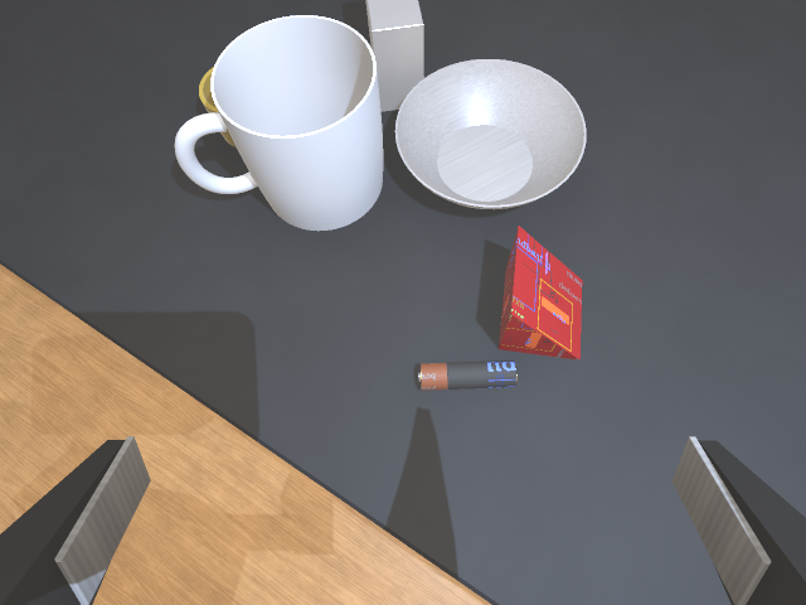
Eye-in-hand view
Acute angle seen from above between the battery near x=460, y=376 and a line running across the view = 2 deg
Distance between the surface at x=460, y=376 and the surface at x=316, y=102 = 7.7 inches
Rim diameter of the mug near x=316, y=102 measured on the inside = 3.2 inches
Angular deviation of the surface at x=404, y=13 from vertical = 90 deg
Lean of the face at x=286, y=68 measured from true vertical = 1 deg
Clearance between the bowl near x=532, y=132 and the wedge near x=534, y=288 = 0.9 inches
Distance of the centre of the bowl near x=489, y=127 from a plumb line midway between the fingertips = 8.5 inches
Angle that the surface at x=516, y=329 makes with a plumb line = 0 deg
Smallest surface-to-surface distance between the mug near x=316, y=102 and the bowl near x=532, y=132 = 0.3 inches
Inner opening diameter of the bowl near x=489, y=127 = 4.4 inches
